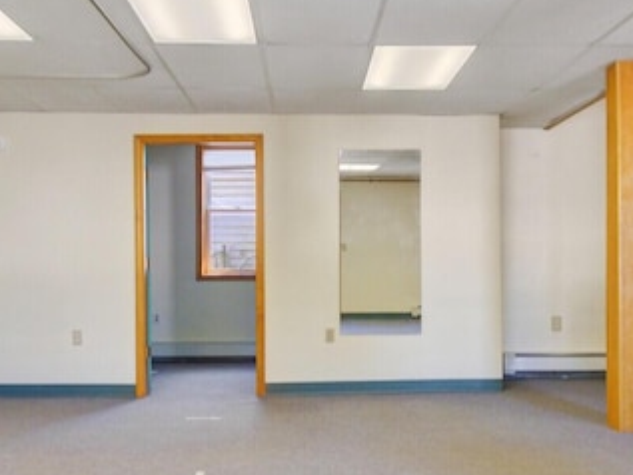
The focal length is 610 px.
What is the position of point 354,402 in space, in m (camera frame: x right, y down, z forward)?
(0.31, 1.36, 5.04)

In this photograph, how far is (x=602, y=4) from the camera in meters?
3.23

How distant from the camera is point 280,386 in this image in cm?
538

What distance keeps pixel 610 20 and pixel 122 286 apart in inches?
165

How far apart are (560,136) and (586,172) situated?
0.44 meters

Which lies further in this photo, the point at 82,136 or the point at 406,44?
the point at 82,136

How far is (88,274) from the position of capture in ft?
17.6

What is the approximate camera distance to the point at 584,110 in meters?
5.89

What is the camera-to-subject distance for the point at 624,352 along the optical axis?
13.5 feet

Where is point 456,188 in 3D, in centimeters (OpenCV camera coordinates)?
(126, -44, 556)

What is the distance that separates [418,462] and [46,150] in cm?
407

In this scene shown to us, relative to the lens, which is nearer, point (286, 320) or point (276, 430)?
point (276, 430)

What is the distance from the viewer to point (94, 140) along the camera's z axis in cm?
539

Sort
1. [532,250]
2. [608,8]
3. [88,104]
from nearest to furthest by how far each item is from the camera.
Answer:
[608,8]
[88,104]
[532,250]

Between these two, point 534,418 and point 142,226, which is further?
point 142,226

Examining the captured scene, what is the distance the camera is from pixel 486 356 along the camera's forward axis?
5516 millimetres

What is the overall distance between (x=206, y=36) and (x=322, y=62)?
0.83 meters

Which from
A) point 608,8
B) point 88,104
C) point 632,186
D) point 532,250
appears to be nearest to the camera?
point 608,8

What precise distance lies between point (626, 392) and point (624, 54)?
7.29 ft

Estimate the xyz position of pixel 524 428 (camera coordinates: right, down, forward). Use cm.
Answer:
(143, 131, 423)

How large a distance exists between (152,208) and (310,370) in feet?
9.81

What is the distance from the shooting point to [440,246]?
5.54 m

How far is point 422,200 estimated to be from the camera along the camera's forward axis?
5.55 meters
